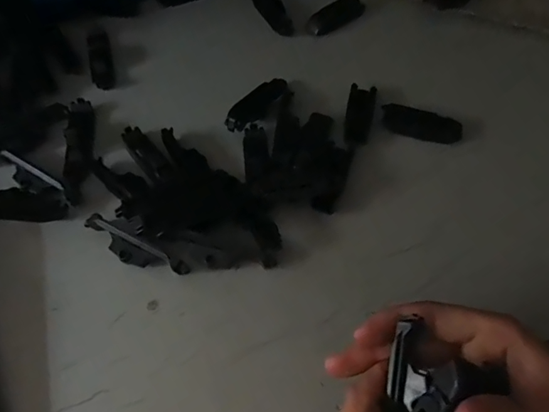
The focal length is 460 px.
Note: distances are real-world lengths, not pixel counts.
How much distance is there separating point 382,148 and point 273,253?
0.434 ft

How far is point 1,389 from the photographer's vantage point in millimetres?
276

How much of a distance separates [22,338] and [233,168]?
0.588 ft

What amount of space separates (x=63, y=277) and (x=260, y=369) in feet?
0.49

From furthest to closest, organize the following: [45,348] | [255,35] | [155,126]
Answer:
[255,35]
[155,126]
[45,348]

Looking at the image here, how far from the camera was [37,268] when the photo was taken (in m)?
0.32

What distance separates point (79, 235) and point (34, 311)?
0.06 m

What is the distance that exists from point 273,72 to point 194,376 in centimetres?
26.3

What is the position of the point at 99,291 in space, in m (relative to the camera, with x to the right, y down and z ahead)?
(-0.118, 0.058, 0.314)

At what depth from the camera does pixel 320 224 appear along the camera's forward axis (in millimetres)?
328

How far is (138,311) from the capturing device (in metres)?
0.31

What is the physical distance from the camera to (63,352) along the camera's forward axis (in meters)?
0.29

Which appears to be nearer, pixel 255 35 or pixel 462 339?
pixel 462 339

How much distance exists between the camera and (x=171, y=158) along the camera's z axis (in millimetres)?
357

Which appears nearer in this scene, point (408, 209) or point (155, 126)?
point (408, 209)

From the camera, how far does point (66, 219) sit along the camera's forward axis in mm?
341

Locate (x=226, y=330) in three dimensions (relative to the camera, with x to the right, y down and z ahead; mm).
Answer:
(-31, 81, 299)

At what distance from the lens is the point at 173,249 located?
0.32m

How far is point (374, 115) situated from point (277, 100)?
84mm

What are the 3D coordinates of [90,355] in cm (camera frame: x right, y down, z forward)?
(-11.6, 9.4, 29.4)

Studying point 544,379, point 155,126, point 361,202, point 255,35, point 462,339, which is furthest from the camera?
point 255,35

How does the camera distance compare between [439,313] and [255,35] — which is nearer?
[439,313]

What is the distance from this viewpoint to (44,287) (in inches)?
12.38
